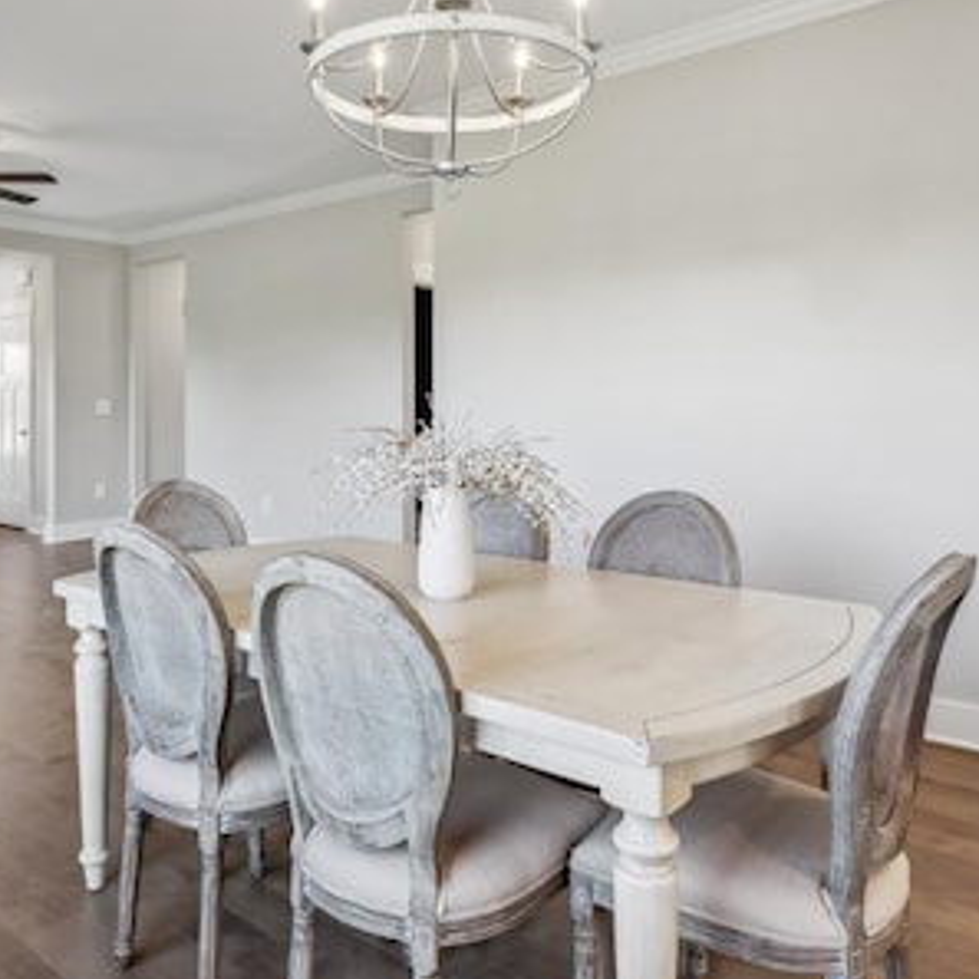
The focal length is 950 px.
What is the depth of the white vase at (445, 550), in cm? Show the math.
Opposite edges: (446, 484), (446, 602)
Actual size ≈ 26.6 cm
Apparent size = 602 − 484 = 118 px
Depth = focal length × actual size ÷ apparent size = 950 × 26.6 ÷ 118 = 214.2 cm
